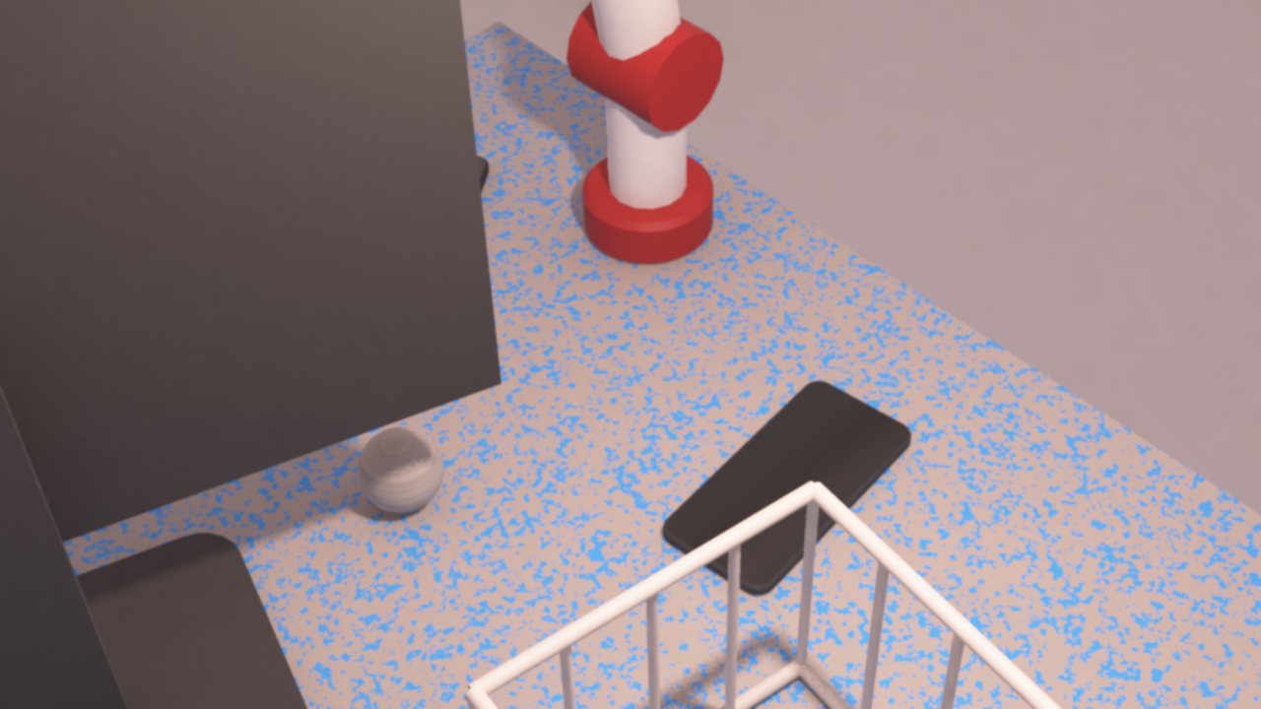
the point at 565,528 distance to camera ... 100.2 cm.
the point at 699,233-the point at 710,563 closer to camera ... The point at 710,563.
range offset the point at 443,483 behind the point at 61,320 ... 27.9 cm.
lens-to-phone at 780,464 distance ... 102.1 cm.
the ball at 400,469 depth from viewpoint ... 98.0 cm.
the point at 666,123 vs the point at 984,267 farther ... The point at 984,267.
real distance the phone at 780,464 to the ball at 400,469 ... 21.7 cm.
